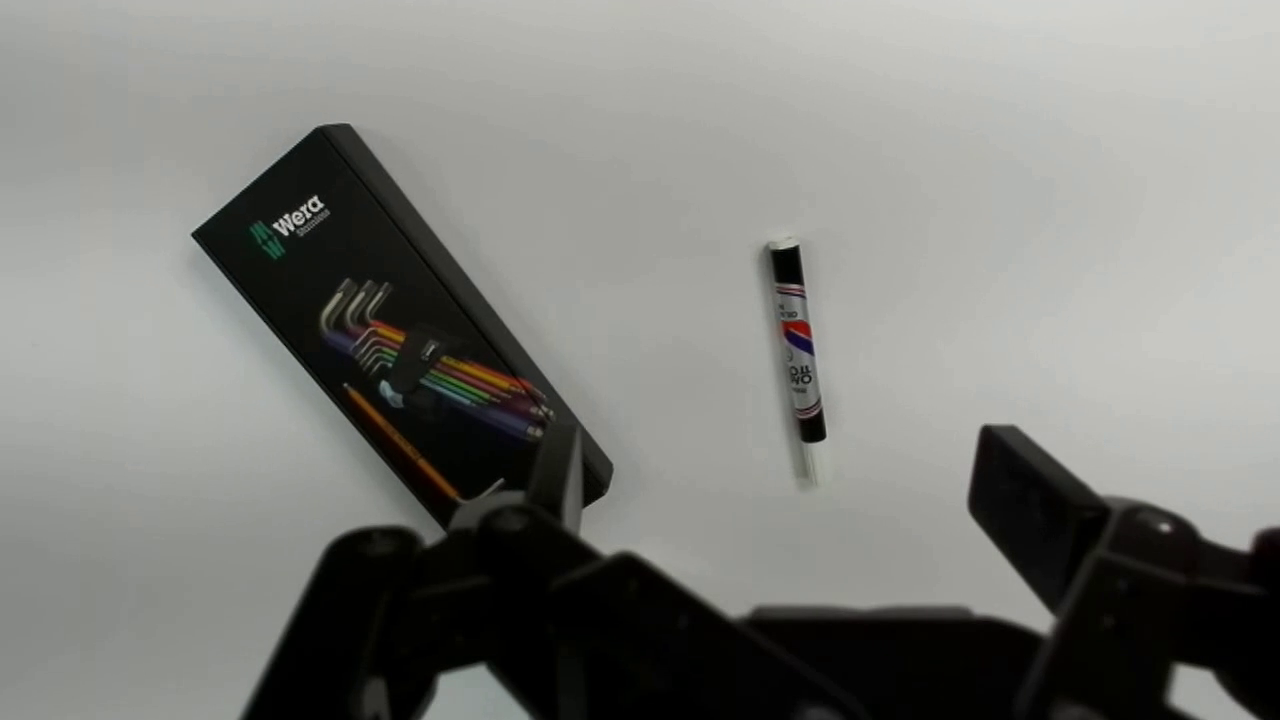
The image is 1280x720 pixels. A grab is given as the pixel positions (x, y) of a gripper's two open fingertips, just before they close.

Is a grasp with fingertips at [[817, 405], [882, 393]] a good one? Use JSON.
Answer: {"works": false, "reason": "finger_hits_object"}

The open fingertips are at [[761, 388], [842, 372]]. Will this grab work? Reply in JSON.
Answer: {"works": true}

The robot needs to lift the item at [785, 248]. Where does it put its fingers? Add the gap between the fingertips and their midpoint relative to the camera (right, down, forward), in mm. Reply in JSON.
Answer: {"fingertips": [[766, 366], [831, 352]], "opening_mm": 37, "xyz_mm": [88, -2, 419]}

